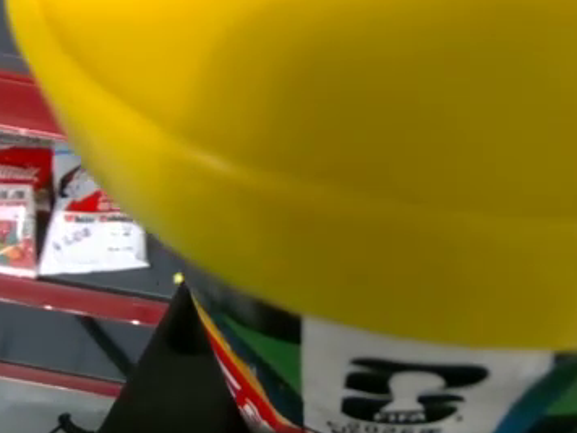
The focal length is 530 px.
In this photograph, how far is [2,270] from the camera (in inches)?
27.60

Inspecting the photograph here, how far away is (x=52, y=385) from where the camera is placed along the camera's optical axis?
105.5 centimetres

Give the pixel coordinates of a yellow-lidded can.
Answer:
[427,115]

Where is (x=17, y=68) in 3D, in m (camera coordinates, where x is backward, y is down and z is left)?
(-0.319, -0.087, 0.159)

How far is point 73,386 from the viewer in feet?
3.438

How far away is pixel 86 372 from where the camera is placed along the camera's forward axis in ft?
3.430

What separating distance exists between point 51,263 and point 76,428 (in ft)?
1.754

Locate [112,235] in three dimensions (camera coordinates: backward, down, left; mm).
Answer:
(-703, 25, 228)

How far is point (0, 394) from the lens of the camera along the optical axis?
1.116 meters

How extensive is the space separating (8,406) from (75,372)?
0.627ft

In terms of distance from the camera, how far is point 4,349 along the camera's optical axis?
105.7cm

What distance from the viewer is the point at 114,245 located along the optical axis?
702 millimetres

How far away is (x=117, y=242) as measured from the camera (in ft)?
2.306
